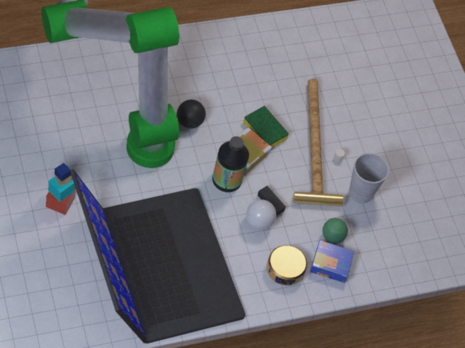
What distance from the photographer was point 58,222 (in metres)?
2.92

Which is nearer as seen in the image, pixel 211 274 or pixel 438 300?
pixel 211 274

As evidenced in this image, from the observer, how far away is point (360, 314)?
12.502 feet

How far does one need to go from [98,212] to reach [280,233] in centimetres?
41.6

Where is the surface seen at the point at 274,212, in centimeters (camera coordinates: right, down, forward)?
(9.1, 8.3, 294.2)

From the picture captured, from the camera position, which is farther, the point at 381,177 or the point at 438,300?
the point at 438,300

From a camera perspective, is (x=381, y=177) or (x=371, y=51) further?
(x=371, y=51)

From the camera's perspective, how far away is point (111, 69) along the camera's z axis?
315.2 centimetres

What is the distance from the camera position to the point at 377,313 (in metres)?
3.82

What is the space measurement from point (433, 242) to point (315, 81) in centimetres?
48.1

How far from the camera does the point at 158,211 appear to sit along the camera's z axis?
2950 millimetres

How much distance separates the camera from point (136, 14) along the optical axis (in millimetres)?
2770

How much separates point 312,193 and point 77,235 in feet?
1.75

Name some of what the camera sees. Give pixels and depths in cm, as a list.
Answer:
- ball [335,230]: 294.0 cm
- box [332,261]: 292.6 cm

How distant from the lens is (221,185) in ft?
9.84

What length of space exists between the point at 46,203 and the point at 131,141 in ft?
0.80

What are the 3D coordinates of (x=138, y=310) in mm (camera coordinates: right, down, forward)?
(-197, 287, 2817)

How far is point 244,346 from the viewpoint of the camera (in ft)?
12.16
